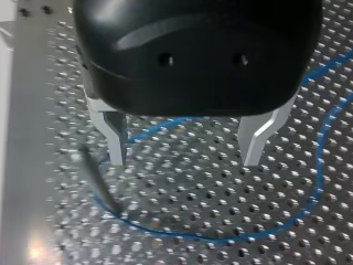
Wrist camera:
<question>How far does pixel (44, 86) lie from the point of view of this shot?</question>
<answer>39.3 centimeters.</answer>
<question>whether pixel (116, 188) is farther from the viewer than the thin dark post located at (102, 184)</question>
<answer>Yep.</answer>
<question>Compared to pixel (69, 205), how much farther from the lens is pixel (50, 42)?</question>
<answer>8.7 centimeters.</answer>
